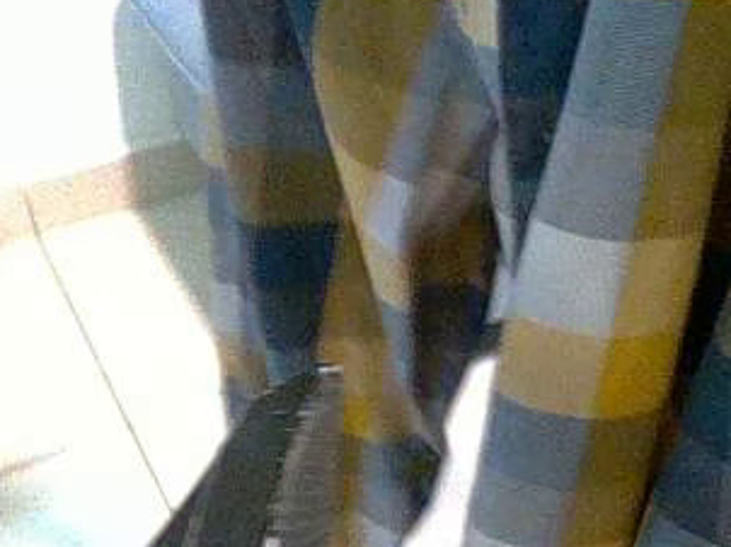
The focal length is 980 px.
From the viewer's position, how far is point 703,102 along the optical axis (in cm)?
11.9

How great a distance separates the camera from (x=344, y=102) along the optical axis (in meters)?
0.19

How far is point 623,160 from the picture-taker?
0.12 meters

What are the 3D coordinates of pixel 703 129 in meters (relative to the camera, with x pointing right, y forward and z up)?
(0.043, 0.121, 0.018)

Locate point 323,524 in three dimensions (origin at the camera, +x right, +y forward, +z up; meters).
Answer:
(-0.004, 0.094, -0.024)

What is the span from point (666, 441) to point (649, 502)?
11 mm

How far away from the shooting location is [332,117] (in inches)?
7.66

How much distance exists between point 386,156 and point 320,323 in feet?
0.23

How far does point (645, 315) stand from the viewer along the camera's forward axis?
0.13 m

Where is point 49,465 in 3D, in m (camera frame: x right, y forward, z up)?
(-0.314, 1.016, -0.191)

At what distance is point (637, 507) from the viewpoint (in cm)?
15.3

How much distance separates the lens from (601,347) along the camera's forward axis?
0.442 feet

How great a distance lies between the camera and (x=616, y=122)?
0.398 ft

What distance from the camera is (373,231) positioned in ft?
0.68
